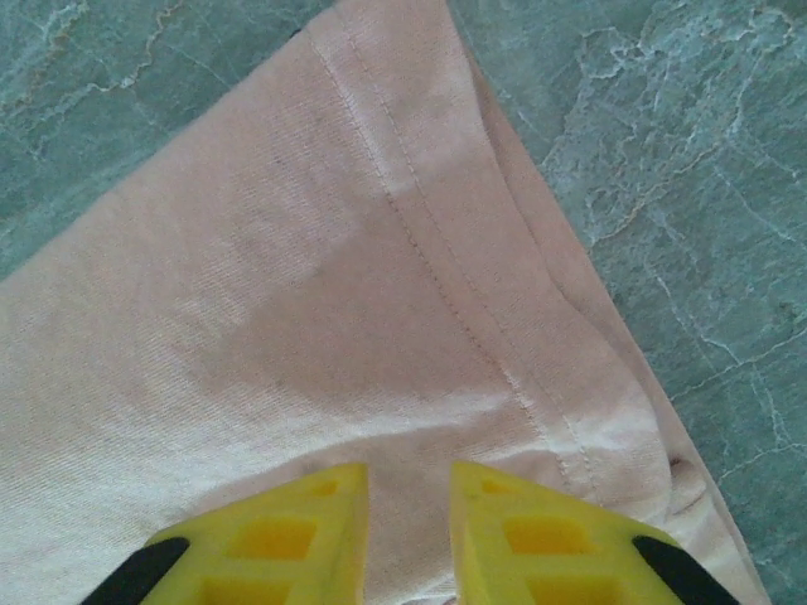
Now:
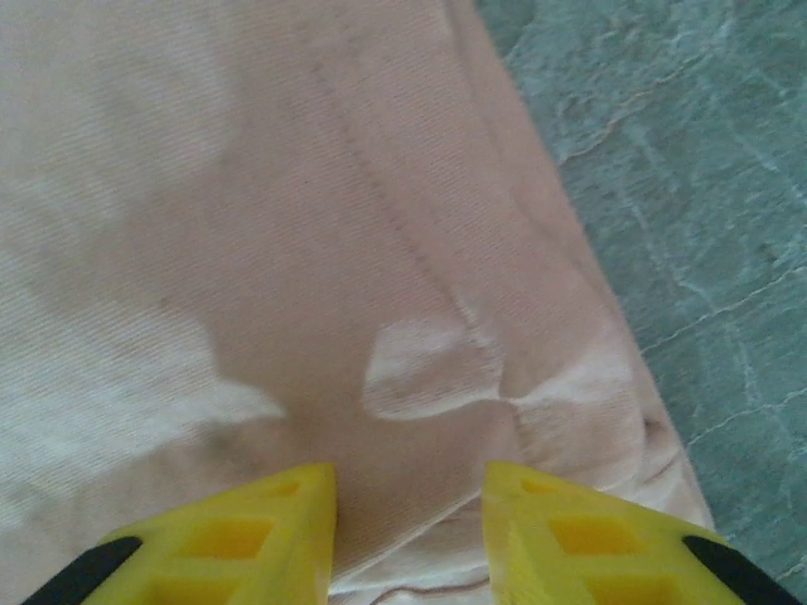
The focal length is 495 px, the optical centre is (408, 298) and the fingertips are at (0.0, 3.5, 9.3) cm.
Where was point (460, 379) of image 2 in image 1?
[508, 433]
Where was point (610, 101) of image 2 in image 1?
[634, 192]
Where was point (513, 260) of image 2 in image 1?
[550, 332]
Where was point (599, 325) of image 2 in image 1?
[625, 384]
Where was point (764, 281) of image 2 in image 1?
[786, 335]
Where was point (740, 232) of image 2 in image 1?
[760, 294]
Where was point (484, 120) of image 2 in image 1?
[524, 217]
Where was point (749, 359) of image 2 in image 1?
[775, 404]
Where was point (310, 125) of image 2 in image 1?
[384, 238]
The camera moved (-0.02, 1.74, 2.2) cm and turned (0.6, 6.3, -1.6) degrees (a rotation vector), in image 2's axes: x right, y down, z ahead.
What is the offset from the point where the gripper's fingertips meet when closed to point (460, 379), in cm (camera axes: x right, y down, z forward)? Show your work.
Match in image 1: (508, 433)
Lens distortion: small
Corrected for the turn = (508, 433) rotated by (-0.6, -6.3, 1.6) degrees = (449, 438)
Disparity in y = 438 - 379 = 59 px
Pixels from centre = 438 - 298 = 140 px
Depth = (focal length * move down - pixels from centre * move ahead) / disparity = (495 * 1.74 - 140 * 2.2) / 59 = (861.3 - 308) / 59 = 553.3 / 59 = 9.4 cm
Right of the camera = (x - centre x) * depth / focal length = (460 - 408) * 9.4 / 495 = 1.0 cm
Down from the camera = (y - centre y) * depth / focal length = (379 - 298) * 9.4 / 495 = 1.5 cm
From the fingertips = (right, down, depth) - fingertips = (1.0, 1.5, 9.4) - (0.0, 3.5, 9.3) = (1.0, -2.0, 0.1) cm
Is that point where the fingertips would close? maybe
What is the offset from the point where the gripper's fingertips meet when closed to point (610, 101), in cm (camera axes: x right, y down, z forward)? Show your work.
Match in image 1: (634, 192)
Lens distortion: small
Corrected for the turn = (634, 192) rotated by (-0.6, -6.3, 1.6) degrees = (573, 207)
Disparity in y = 207 - 101 = 106 px
Pixels from centre = 207 - 298 = -91 px
Depth = (focal length * move down - pixels from centre * move ahead) / disparity = (495 * 1.74 - (-91) * 2.2) / 106 = (861.3 - (-200.2)) / 106 = 1061.5 / 106 = 10.0 cm
Right of the camera = (x - centre x) * depth / focal length = (610 - 408) * 10.0 / 495 = 4.1 cm
Down from the camera = (y - centre y) * depth / focal length = (101 - 298) * 10.0 / 495 = -4.0 cm
From the fingertips = (right, down, depth) - fingertips = (4.1, -4.0, 10.0) - (0.0, 3.5, 9.3) = (4.1, -7.5, 0.7) cm
Is that point where the fingertips would close? no
